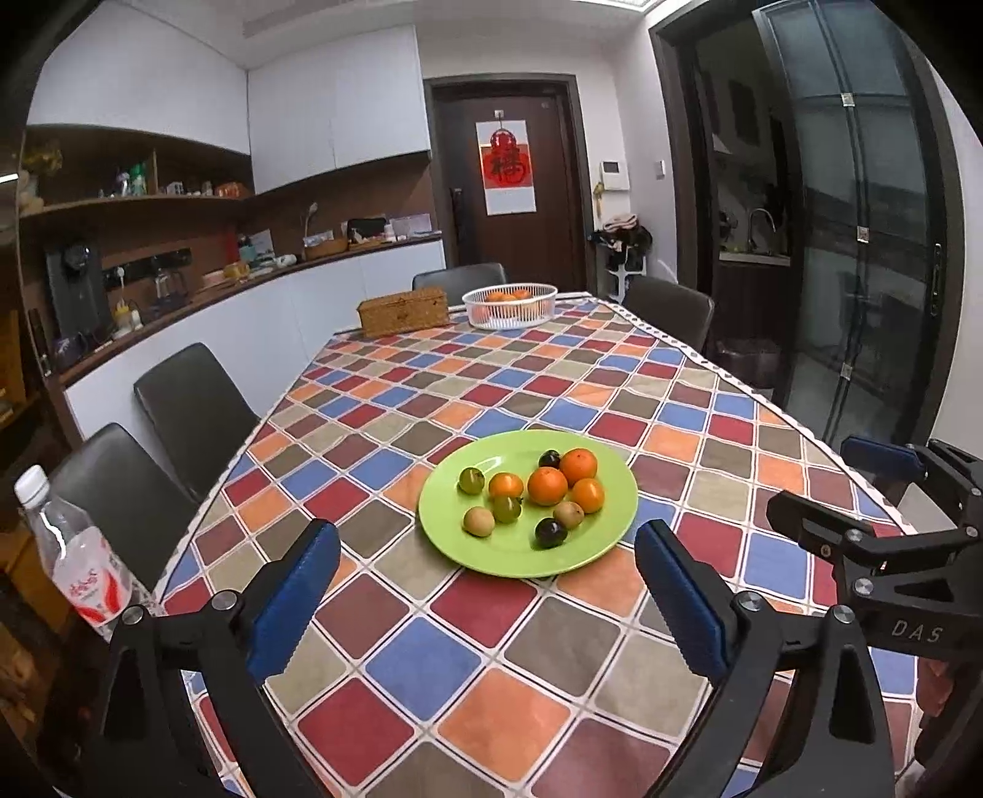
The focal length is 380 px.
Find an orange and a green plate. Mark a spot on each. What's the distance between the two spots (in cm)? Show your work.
Orange: pixel (547, 483), depth: about 35.4 cm
Green plate: pixel (510, 552), depth: about 31.1 cm
Gap in the image plane: about 6.6 cm
Depth gap = 35.4 - 31.1 = 4.3 cm
Straight-line distance = sqrt(gap in the image plane^2 + depth gap^2) = sqrt(6.6^2 + 4.3^2) = 7.9 cm
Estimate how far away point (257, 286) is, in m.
1.436
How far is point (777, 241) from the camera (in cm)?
209.3
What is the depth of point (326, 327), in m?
1.963
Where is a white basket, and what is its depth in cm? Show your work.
Position in the image: (513, 314)
Edge pixels: (466, 310), (554, 303)
Size in the image = sqrt((554 - 466)^2 + (310 - 303)^2) = 88 px
Physical size: about 23.0 cm
Depth = focal length * physical size / size in the image = 380 * 23.0 / 88 = 99.3 cm
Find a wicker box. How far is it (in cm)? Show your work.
Position in the image: (407, 311)
Edge pixels: (360, 320), (446, 304)
Size in the image = sqrt((446 - 360)^2 + (320 - 304)^2) = 87 px
Physical size: about 24.4 cm
Depth = focal length * physical size / size in the image = 380 * 24.4 / 87 = 106.6 cm
